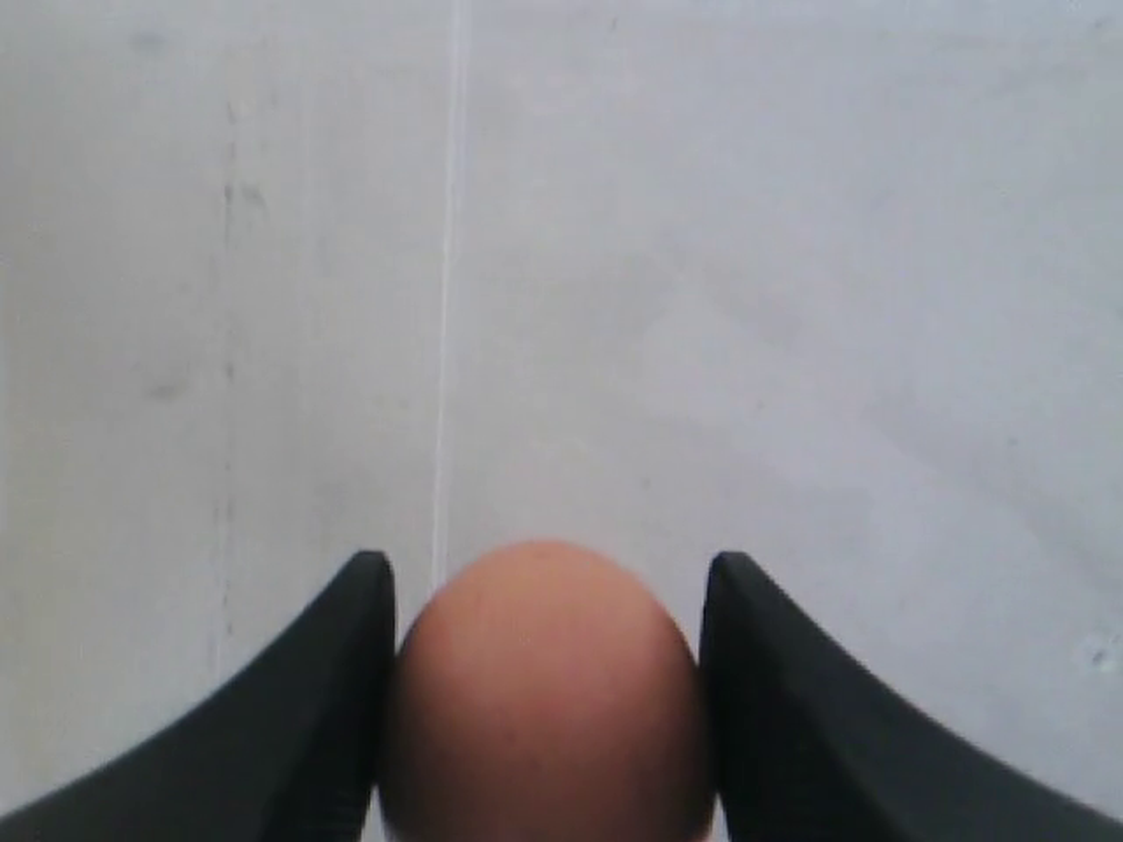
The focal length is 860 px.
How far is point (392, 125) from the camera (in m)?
0.15
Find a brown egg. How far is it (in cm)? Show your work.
Position in the image: (548, 711)
Opposite edges: (392, 692), (700, 692)
Size in the image = 700 − 392 = 308 px
Actual size ≈ 3.5 cm
Distance = focal length × actual size / size in the image = 860 × 3.5 / 308 = 9.8 cm
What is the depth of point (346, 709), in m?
0.09
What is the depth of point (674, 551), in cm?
15.2
